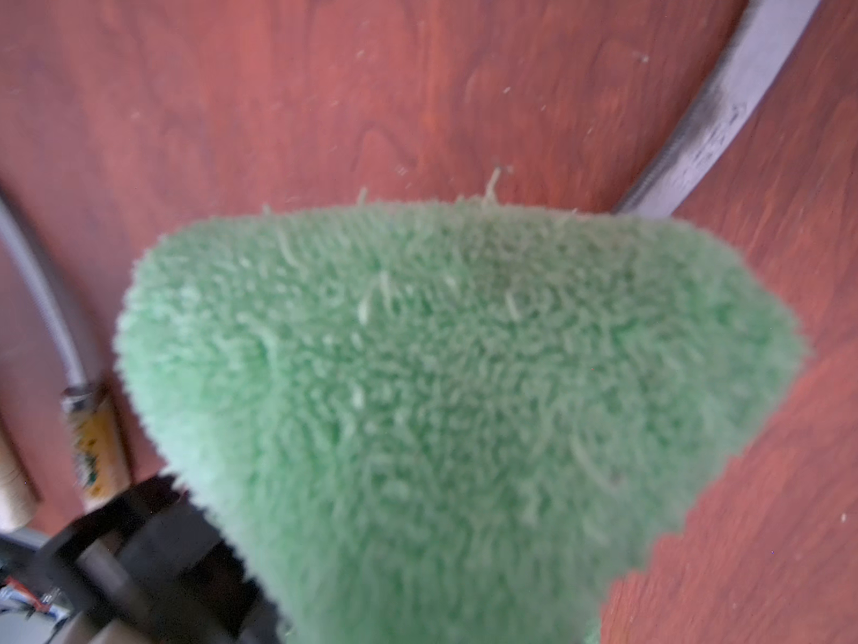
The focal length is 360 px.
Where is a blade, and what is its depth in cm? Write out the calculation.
Position in the image: (771, 28)
Opposite edges: (699, 94), (743, 123)
Size in pixels = √((743 − 699)² + (123 − 94)²) = 53 px
True size ≈ 1.5 cm
Depth = focal length × true size ÷ size in pixels = 360 × 1.5 ÷ 53 = 10.2 cm
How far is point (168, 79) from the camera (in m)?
0.136
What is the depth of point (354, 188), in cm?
13.6
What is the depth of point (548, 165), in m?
0.119
